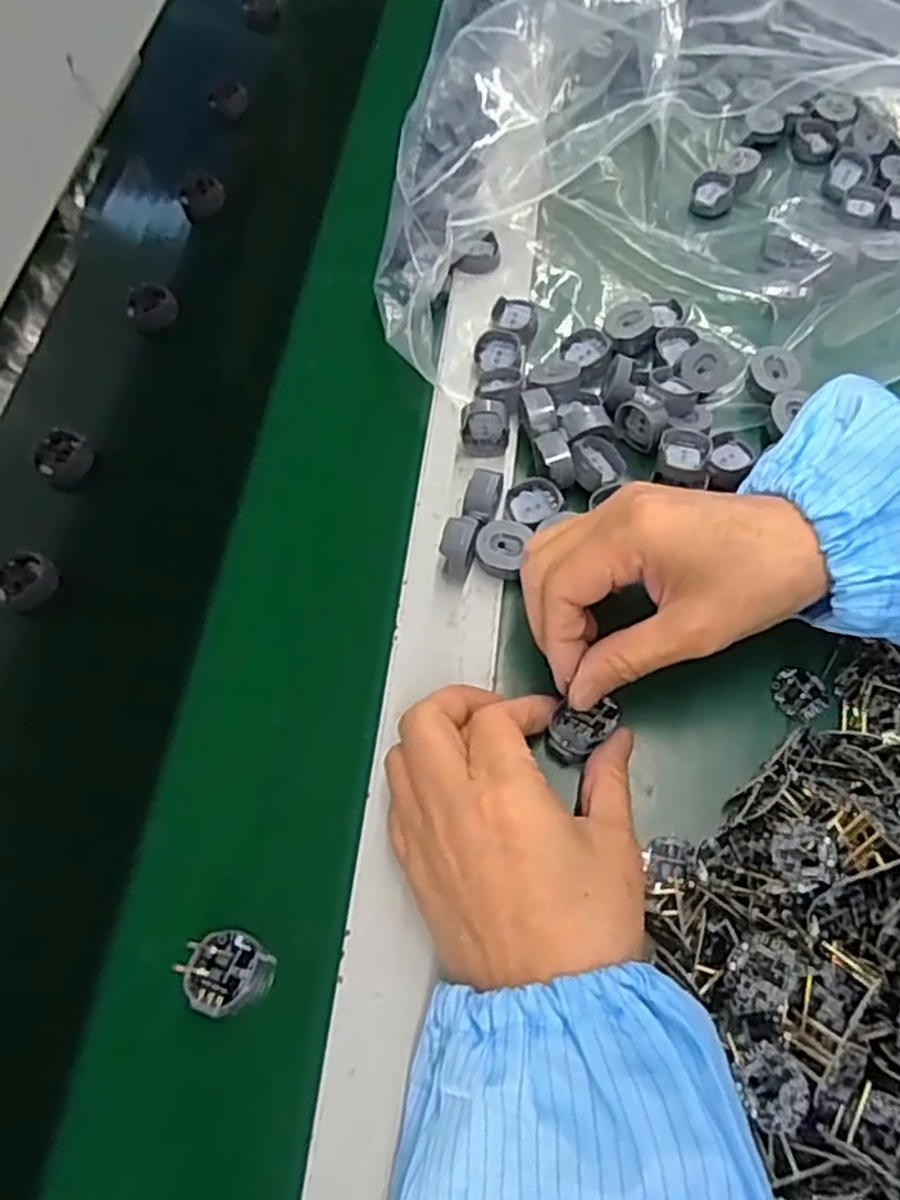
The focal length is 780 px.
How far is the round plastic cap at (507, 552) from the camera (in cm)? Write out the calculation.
Endpoints: (510, 520), (490, 575)
Real size ≈ 2.8 cm
Apparent size = sqrt((510 - 490)^2 + (575 - 520)^2) = 59 px
Distance from the camera = focal length * real size / apparent size = 780 * 2.8 / 59 = 37.0 cm
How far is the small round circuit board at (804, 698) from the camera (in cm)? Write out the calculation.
Endpoints: (771, 696), (829, 696)
Real size ≈ 2.6 cm
Apparent size = 829 - 771 = 58 px
Distance from the camera = focal length * real size / apparent size = 780 * 2.6 / 58 = 35.0 cm
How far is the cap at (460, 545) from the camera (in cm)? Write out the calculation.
Endpoints: (466, 515), (450, 580)
Real size ≈ 3.2 cm
Apparent size = sqrt((466 - 450)^2 + (580 - 515)^2) = 67 px
Distance from the camera = focal length * real size / apparent size = 780 * 3.2 / 67 = 37.3 cm
